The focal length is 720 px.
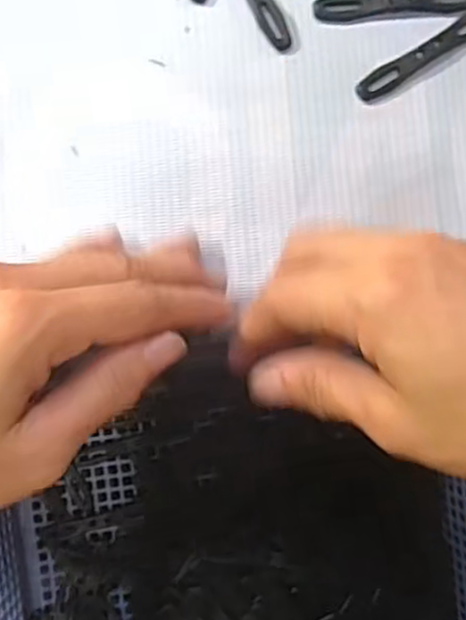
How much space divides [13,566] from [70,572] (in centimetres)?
3.3

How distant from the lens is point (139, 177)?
281 millimetres

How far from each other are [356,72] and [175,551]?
0.277 m

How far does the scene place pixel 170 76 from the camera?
287mm

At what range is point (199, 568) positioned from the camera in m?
0.408

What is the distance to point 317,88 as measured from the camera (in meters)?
0.292

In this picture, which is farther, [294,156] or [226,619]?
[226,619]

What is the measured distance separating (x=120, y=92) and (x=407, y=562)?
30.8cm

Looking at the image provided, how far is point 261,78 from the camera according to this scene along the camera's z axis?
11.43 inches

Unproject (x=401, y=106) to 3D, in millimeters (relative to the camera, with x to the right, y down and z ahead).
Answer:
(68, -82, 295)

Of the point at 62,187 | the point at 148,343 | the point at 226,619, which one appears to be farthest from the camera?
the point at 226,619

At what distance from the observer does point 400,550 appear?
0.419 m

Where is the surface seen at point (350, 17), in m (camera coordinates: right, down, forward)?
(0.048, -0.119, 0.296)

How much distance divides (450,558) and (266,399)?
0.798 ft

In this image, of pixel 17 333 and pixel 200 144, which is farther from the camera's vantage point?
pixel 200 144

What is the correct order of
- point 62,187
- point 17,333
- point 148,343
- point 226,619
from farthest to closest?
point 226,619 → point 62,187 → point 148,343 → point 17,333

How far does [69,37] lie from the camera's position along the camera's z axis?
28.4 centimetres

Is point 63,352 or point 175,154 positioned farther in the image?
point 175,154

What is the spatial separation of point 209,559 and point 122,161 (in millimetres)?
241

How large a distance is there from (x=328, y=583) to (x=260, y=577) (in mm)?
40

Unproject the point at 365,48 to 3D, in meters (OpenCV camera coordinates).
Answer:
(0.054, -0.106, 0.295)

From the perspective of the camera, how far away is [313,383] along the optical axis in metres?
0.233

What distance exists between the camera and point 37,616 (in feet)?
1.342
